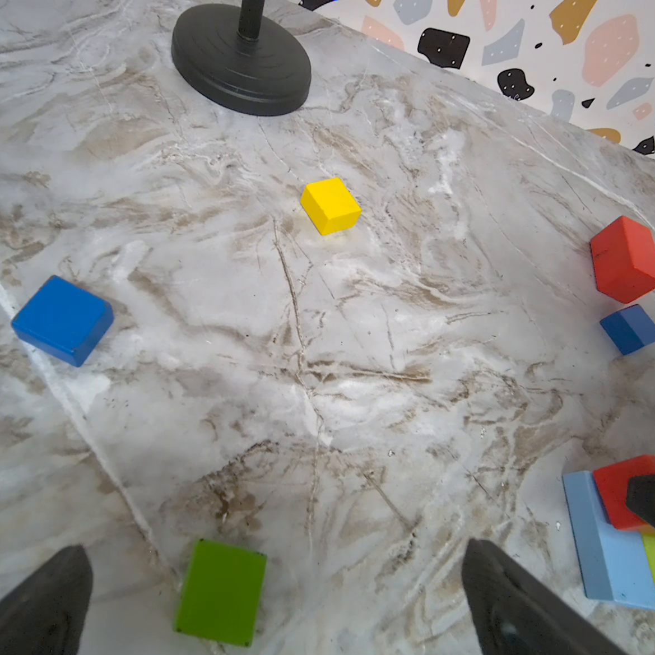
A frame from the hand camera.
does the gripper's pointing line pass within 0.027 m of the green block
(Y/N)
N
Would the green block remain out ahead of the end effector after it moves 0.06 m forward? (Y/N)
N
